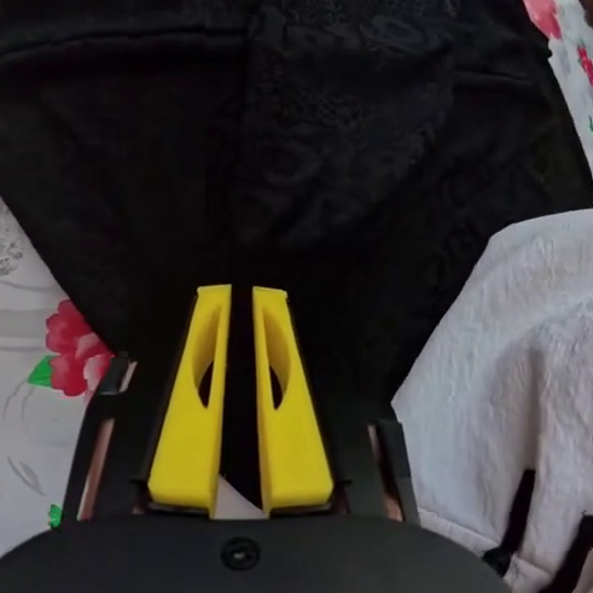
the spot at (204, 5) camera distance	13.5cm
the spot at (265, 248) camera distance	17.4cm
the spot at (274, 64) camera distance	15.6cm
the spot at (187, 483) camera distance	6.0cm
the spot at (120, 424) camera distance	6.8cm
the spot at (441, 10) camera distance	19.6cm
